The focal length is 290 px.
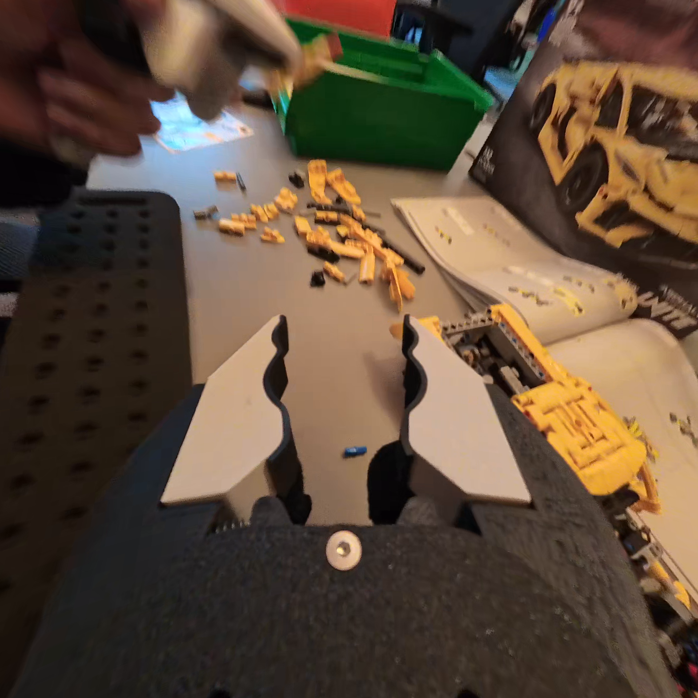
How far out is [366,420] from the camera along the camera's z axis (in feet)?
0.721

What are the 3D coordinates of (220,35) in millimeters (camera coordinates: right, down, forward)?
(-66, -163, 152)

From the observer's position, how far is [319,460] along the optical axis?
0.644 ft

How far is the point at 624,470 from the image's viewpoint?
0.163 m

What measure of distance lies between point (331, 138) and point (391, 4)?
0.667 m

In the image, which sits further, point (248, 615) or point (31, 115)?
point (31, 115)

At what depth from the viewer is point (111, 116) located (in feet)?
0.564

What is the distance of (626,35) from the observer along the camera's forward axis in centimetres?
31.6

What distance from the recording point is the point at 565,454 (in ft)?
0.529

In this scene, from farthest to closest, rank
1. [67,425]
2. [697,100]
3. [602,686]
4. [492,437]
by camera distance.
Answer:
1. [697,100]
2. [67,425]
3. [492,437]
4. [602,686]

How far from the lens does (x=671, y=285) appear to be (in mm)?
338

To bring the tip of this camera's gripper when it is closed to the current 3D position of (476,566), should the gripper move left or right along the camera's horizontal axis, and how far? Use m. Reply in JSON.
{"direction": "right", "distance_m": 0.022}

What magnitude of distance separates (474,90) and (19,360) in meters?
0.608

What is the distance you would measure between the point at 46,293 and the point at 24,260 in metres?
0.099

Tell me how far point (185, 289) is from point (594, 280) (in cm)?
42.7

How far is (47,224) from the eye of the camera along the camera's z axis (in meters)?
0.231

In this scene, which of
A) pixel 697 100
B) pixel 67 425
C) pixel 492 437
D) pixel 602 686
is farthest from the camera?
pixel 697 100

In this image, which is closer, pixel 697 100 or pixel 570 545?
pixel 570 545

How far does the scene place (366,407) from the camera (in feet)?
0.739

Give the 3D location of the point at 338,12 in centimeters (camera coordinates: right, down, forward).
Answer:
(-2.5, -80.0, 69.5)

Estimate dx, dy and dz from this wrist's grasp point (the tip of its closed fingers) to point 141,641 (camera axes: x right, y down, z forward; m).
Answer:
(-0.028, 0.056, -0.112)

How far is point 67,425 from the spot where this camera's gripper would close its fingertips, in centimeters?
16.2

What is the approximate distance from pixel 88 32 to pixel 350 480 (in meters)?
0.277

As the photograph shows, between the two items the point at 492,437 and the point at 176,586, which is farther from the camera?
the point at 492,437

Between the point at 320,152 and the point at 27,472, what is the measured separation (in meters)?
0.454

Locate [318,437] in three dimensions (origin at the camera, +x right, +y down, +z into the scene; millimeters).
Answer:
(-21, 62, 205)

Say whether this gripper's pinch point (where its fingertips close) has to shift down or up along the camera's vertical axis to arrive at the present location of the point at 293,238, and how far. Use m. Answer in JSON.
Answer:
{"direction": "up", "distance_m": 0.105}
